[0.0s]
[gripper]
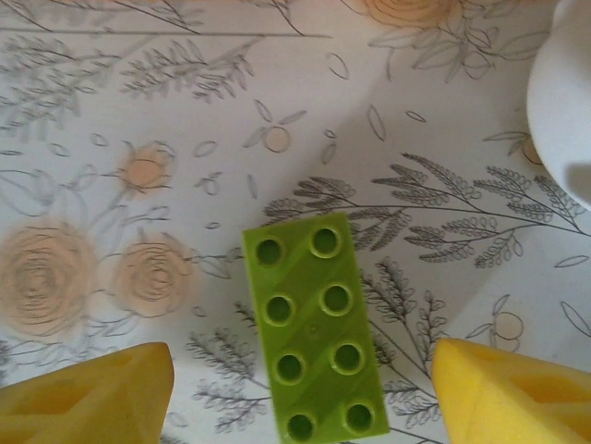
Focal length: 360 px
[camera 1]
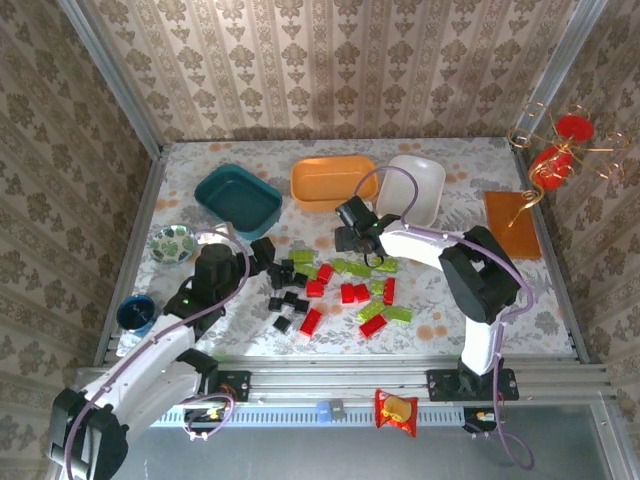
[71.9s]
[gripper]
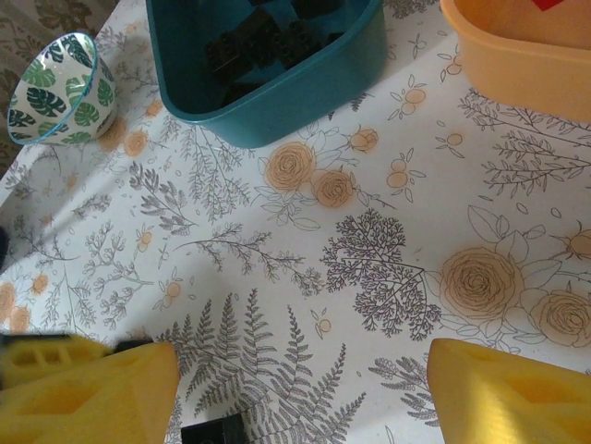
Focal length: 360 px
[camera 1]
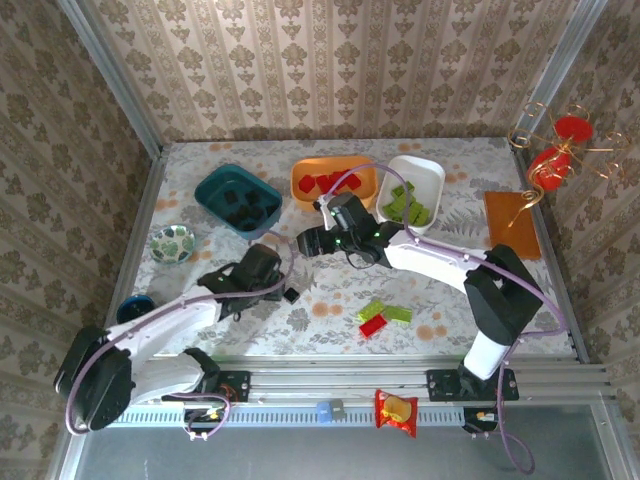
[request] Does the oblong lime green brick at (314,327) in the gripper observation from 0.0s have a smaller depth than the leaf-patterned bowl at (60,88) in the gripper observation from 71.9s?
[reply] yes
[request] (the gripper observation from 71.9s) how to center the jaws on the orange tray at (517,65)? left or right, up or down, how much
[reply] right by 103 millimeters / up by 67 millimeters
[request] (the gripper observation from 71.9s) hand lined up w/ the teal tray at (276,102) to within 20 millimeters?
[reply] no
